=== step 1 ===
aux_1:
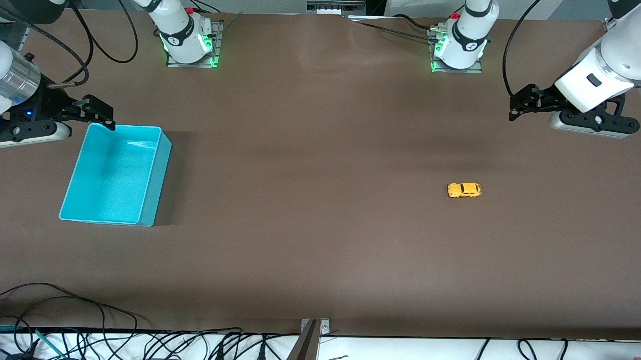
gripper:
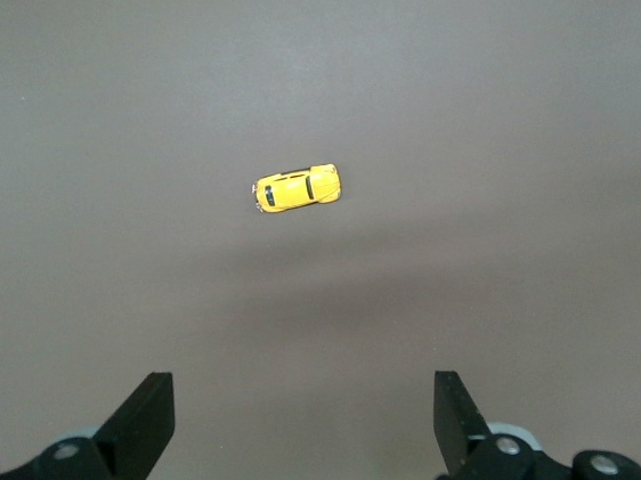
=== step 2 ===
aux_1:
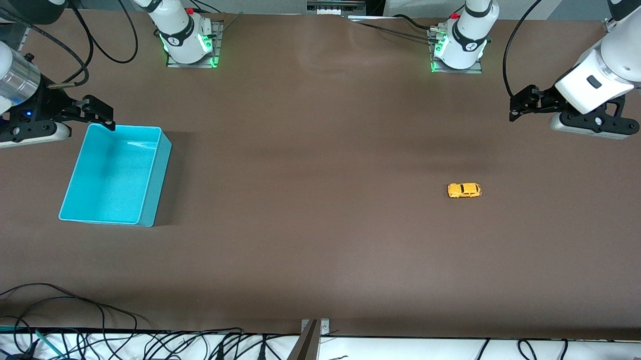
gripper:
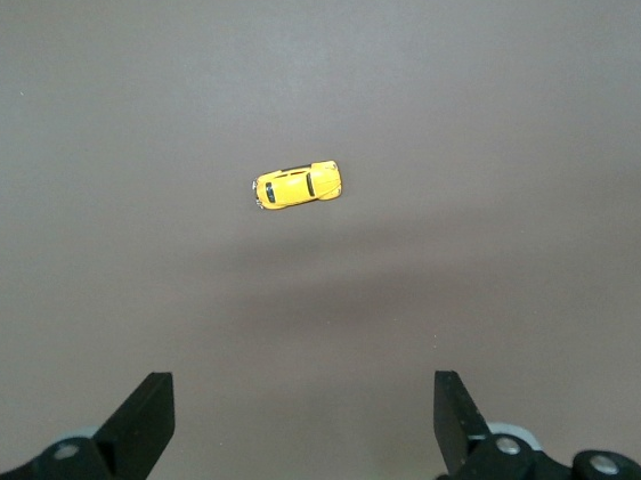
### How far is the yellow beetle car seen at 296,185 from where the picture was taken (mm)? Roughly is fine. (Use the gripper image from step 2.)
540

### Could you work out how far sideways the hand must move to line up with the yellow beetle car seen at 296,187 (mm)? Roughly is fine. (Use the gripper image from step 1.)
left 36

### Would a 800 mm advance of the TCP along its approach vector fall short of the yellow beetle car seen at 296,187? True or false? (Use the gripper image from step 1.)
False

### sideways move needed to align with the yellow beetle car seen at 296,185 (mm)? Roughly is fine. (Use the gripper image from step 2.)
left 36

